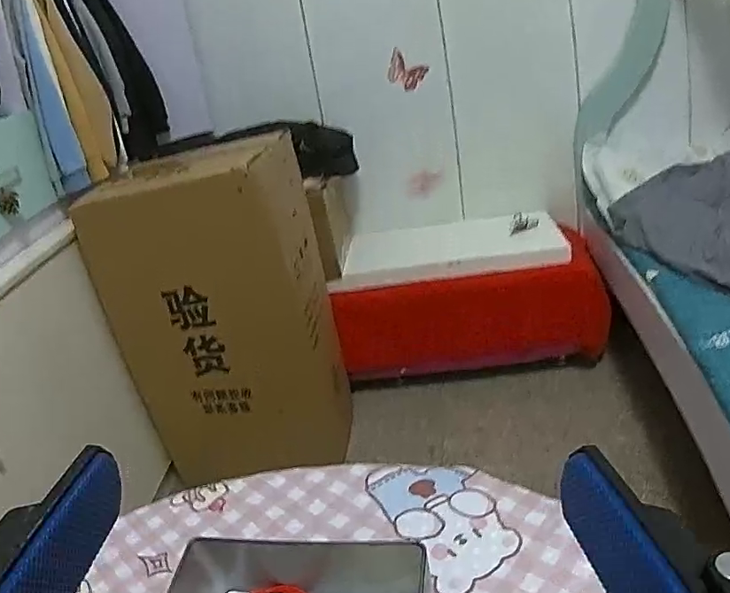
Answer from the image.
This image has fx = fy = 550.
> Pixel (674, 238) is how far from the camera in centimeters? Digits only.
115.8
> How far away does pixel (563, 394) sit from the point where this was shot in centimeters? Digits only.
148.3
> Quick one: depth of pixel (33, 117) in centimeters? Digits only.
106.2
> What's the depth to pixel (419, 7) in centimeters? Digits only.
143.6
